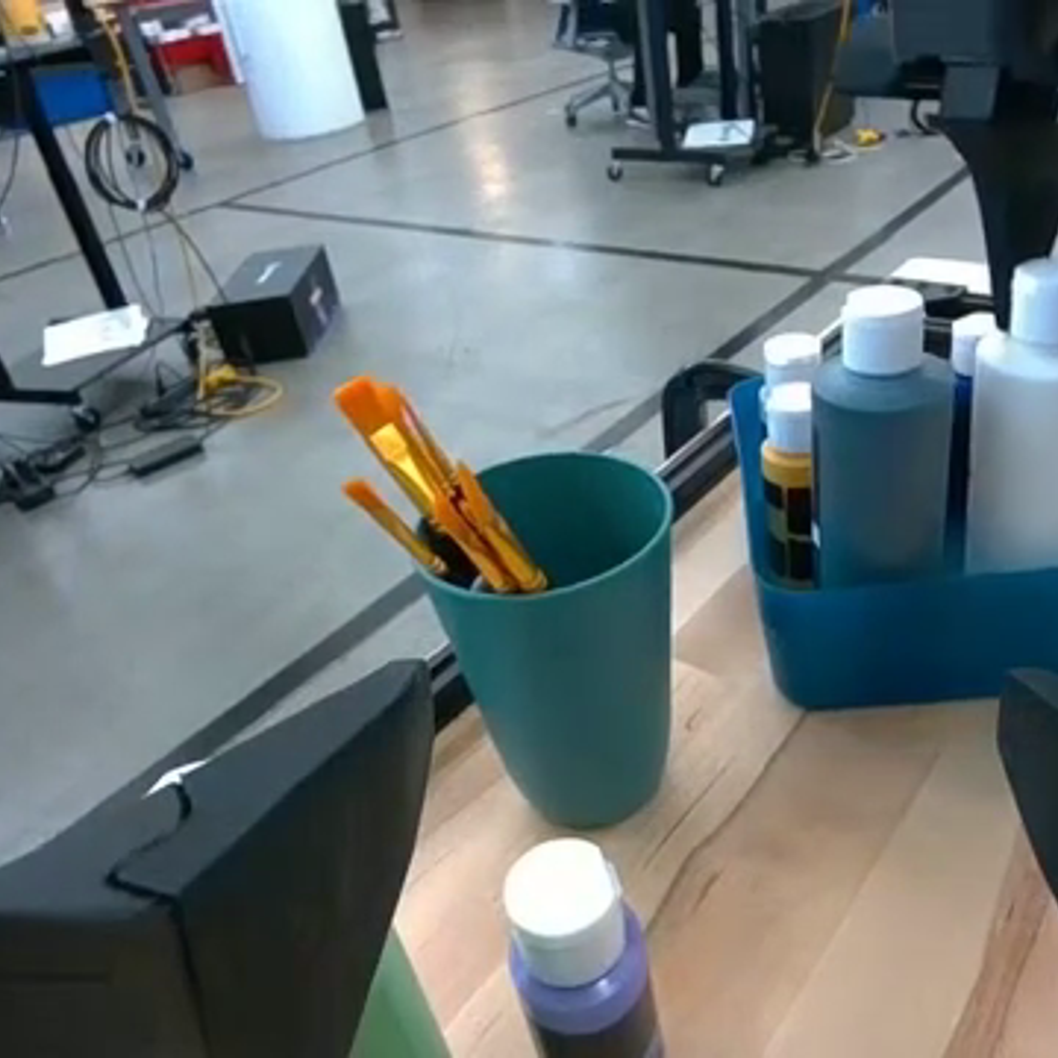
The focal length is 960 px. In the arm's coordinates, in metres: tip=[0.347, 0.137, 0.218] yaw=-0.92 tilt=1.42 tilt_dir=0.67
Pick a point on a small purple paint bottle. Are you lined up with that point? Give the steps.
Small purple paint bottle: at (580, 953)
Going straight down, the gripper lands: below the image
Gap right in the image: about -0.032 m
Gap up in the image: about 0.056 m
Image right, in the arm's axes = (cos(yaw), sin(yaw)) = (cos(-0.92), sin(-0.92)) = (0.606, -0.796)
Image up, in the arm's axes = (-sin(yaw), cos(yaw)) = (0.796, 0.606)
Move = gap right * image right + gap up * image up = -0.032 * (0.606, -0.796) + 0.056 * (0.796, 0.606) = (0.025, 0.059) m
Goal = tip + move = (0.347, 0.137) + (0.025, 0.059) = (0.372, 0.196) m
Distance to move = sqrt(0.025^2 + 0.059^2) = 0.064 m
Lined up (within 0.02 m)? 0.064 >= 0.02, so no
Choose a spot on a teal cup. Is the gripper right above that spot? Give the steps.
Teal cup: at (559, 650)
Going straight down, the gripper lands: below the image
Gap right in the image: about -0.041 m
Gap up in the image: about 0.151 m
Image right, in the arm's axes = (cos(yaw), sin(yaw)) = (cos(-0.92), sin(-0.92)) = (0.606, -0.796)
Image up, in the arm's axes = (-sin(yaw), cos(yaw)) = (0.796, 0.606)
Move = gap right * image right + gap up * image up = -0.041 * (0.606, -0.796) + 0.151 * (0.796, 0.606) = (0.095, 0.124) m
Goal = tip + move = (0.347, 0.137) + (0.095, 0.124) = (0.442, 0.261) m
Distance to move = sqrt(0.095^2 + 0.124^2) = 0.156 m
Lined up (within 0.02 m)? 0.156 >= 0.02, so no
